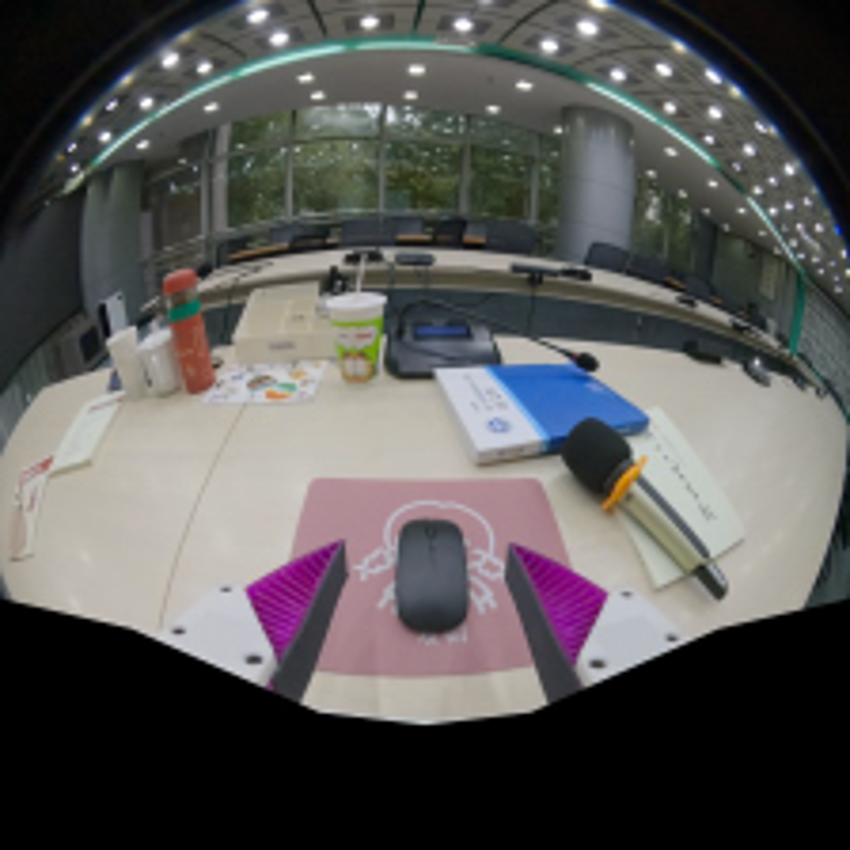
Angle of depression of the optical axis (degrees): 36
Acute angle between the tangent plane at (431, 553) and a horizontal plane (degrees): 5
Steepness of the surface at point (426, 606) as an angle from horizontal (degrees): 28
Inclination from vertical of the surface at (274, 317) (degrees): 60
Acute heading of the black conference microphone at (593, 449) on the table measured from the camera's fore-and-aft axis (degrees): 44
